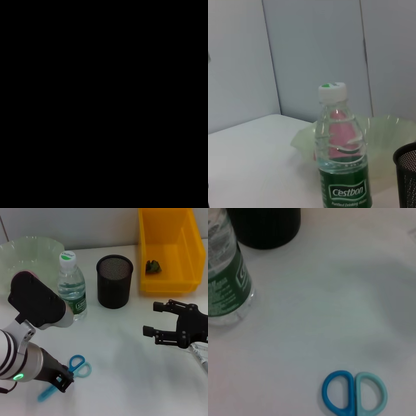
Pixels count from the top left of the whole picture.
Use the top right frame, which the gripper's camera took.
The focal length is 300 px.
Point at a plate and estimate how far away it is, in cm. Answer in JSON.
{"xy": [391, 133], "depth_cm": 56.8}
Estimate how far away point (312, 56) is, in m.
0.79
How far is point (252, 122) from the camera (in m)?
0.93
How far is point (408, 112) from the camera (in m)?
0.57
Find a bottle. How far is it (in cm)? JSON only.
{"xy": [342, 163], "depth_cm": 34.6}
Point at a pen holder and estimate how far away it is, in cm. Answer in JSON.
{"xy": [413, 173], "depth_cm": 27.9}
